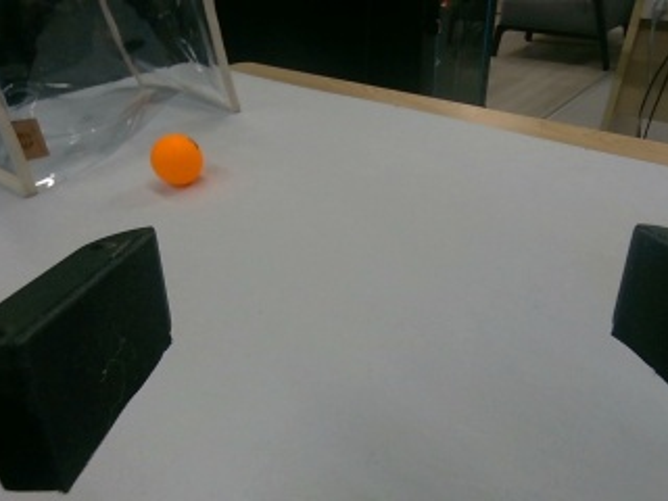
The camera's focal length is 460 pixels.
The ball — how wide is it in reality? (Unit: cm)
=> 3.9
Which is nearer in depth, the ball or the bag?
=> ball
